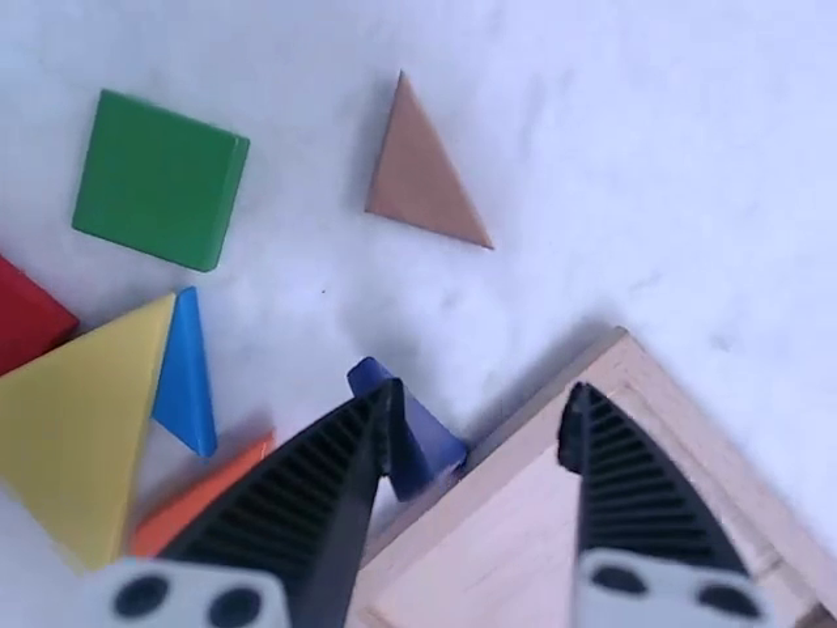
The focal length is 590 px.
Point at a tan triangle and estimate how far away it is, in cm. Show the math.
Pixel: (420, 177)
Opposite edges: (365, 202), (449, 159)
Size in pixels = √((449 - 365)² + (202 - 159)²) = 94 px
Real size ≈ 2.3 cm
Depth = focal length · real size / size in pixels = 590 · 2.3 / 94 = 14.4 cm
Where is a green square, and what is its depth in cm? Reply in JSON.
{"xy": [160, 179], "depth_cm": 14.1}
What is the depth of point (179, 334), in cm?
14.8
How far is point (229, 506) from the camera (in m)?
0.09
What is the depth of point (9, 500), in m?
0.17
